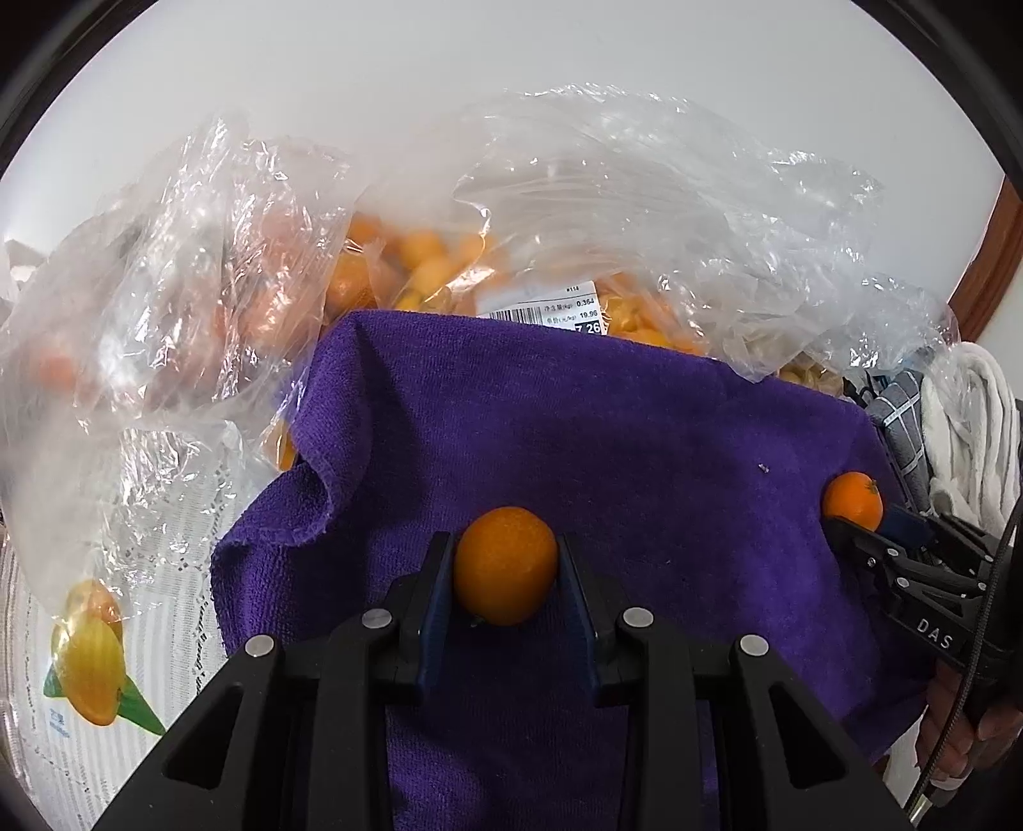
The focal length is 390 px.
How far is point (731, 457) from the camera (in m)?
0.18
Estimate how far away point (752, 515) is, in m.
0.16
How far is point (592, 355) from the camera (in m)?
0.16
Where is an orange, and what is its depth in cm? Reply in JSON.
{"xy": [506, 558], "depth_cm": 10.3}
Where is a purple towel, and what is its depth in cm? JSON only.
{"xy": [687, 474], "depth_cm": 16.6}
